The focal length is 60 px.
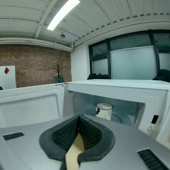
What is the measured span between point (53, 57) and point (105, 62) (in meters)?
2.49

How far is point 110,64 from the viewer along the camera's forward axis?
2472mm

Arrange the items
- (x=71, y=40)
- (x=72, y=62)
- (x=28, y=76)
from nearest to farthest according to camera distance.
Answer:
(x=28, y=76) → (x=71, y=40) → (x=72, y=62)

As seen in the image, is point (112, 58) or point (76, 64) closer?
point (112, 58)

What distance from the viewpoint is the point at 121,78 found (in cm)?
235.5

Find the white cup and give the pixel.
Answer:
[103,111]

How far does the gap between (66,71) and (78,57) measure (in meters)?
1.01

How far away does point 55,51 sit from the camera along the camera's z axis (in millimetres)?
2740

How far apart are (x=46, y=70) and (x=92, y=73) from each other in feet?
7.31

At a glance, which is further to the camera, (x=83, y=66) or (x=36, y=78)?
(x=83, y=66)

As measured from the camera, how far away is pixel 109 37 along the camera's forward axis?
84.56 inches

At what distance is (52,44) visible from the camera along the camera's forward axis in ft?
7.28

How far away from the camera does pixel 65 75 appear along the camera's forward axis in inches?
131.37

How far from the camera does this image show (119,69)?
2.35 meters

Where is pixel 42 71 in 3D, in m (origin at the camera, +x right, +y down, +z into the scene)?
(-1.893, -0.600, 2.384)

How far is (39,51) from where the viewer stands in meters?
2.13

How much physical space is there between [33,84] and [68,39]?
2681mm

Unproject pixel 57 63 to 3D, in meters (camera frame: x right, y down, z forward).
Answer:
(-1.378, -1.083, 2.886)
